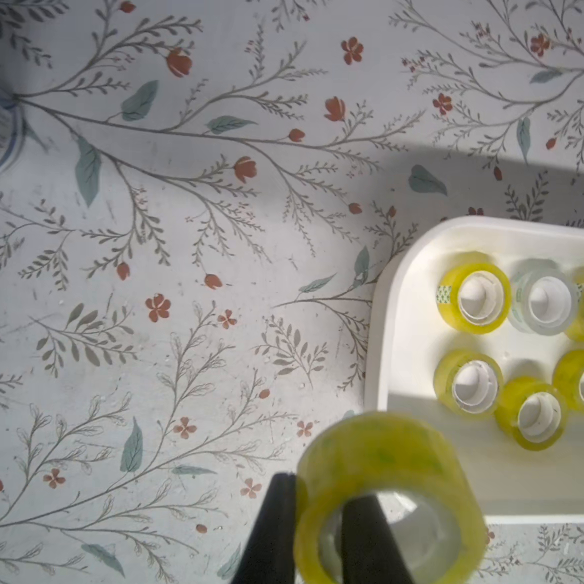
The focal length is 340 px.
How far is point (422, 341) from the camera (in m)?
0.252
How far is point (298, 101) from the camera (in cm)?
23.1
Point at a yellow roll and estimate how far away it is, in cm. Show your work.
Position in the image: (530, 413)
Opposite edges: (499, 401), (564, 427)
Apparent size = √((564 - 499)² + (427 - 401)²) = 70 px
Actual size ≈ 5.1 cm
Distance from the camera = focal length × actual size / apparent size = 340 × 5.1 / 70 = 24.8 cm
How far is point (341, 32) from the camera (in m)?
0.232
